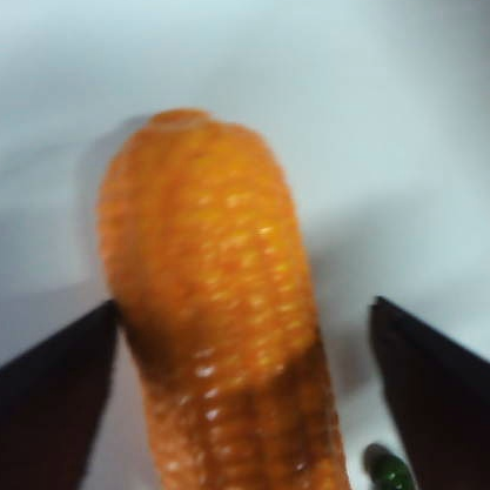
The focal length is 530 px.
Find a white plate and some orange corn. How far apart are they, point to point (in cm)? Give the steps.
White plate: pixel (445, 163), depth ≈ 18.6 cm
Orange corn: pixel (203, 254), depth ≈ 11.8 cm
Offset in the image plane ≈ 8.3 cm
Depth offset = 18.6 - 11.8 = 6.8 cm
Straight-line distance = √(offset in the image plane² + depth offset²) = √(8.3² + 6.8²) = 10.7 cm
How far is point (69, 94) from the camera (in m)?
0.170
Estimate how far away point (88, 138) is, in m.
0.169
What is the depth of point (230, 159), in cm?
12.6
